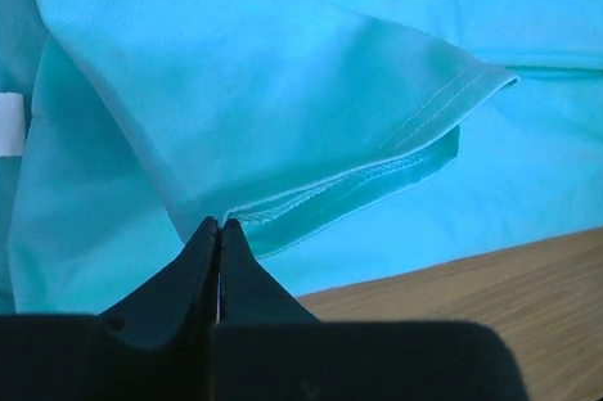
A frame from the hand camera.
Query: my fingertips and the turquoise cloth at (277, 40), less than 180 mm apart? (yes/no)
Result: Yes.
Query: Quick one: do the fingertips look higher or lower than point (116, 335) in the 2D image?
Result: Higher.
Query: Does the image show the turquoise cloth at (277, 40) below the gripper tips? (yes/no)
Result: No.
